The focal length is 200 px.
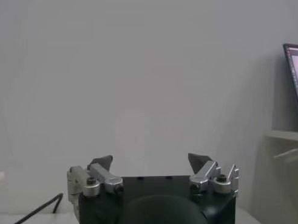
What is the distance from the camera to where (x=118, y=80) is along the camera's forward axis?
0.545 m

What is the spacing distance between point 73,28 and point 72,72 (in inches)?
4.48

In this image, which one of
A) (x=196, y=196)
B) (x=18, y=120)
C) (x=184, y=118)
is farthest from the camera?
(x=184, y=118)

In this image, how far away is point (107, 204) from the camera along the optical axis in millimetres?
130

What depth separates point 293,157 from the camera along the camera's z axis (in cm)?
55.6

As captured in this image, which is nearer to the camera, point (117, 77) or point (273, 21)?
point (117, 77)

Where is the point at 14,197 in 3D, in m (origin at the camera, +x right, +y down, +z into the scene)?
(-0.337, 0.214, 0.488)

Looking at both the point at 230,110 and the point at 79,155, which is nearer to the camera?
the point at 79,155

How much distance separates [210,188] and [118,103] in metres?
0.421

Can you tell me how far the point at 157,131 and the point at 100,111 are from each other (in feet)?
0.547

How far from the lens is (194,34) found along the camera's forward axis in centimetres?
59.4

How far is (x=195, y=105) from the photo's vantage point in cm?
59.3

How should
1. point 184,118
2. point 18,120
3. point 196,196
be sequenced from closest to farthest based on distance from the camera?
point 196,196 < point 18,120 < point 184,118

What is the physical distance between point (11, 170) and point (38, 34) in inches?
13.67

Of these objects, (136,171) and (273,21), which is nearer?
(136,171)

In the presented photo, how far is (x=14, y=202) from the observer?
48.7 centimetres

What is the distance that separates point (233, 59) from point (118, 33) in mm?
355

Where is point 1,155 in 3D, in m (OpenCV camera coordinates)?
(-0.365, 0.108, 0.484)

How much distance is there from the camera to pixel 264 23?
64.8cm

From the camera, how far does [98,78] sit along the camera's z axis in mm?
534

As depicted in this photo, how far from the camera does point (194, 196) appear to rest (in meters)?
0.142

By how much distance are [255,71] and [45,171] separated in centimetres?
67.9

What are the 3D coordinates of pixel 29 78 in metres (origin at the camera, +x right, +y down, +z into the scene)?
(-0.302, -0.083, 0.498)
